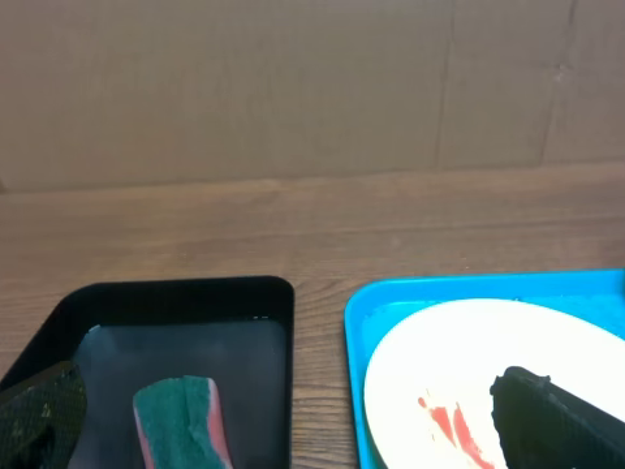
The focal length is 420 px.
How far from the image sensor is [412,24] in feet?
1.70

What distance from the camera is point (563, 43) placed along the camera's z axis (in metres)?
0.53

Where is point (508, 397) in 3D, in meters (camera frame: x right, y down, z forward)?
(0.039, 0.033, 0.087)

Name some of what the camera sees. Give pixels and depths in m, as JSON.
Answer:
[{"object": "cardboard wall", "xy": [262, 78], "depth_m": 0.548}]

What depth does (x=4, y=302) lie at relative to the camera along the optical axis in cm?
39.2

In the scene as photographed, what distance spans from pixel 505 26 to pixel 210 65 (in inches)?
14.49

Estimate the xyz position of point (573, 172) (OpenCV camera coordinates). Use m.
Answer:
(0.344, -0.082, 0.574)

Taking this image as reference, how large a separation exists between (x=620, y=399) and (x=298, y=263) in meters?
0.27

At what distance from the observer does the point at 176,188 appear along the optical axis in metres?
0.60

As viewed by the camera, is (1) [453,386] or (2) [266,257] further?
(2) [266,257]

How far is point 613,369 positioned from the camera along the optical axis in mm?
278

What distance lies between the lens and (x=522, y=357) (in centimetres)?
30.0

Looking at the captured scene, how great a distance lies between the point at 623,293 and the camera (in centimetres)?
35.9

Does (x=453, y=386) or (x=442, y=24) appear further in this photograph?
(x=442, y=24)

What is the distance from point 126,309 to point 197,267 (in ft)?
0.31

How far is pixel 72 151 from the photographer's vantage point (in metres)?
0.60

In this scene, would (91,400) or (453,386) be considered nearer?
(91,400)

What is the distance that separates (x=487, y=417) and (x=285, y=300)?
0.16 metres
